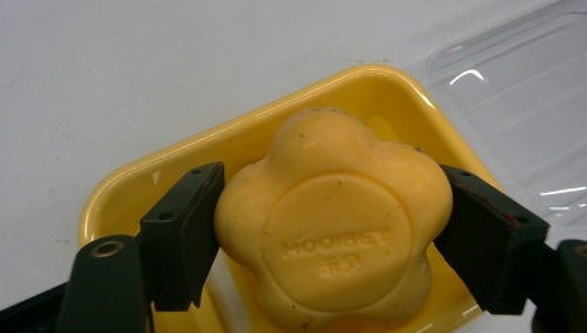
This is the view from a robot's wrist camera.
Query: What's the depth of the flower-shaped soap near 334,223 in this frame? (in metres)
Result: 0.068 metres.
Query: Length of the straight line joining the surface at 416,140 and the flower-shaped soap near 334,223? (in metres)
Result: 0.068 metres.
Query: Please tell me the depth of the surface at 226,77 as seen from the camera. (in metres)
Result: 0.161 metres.
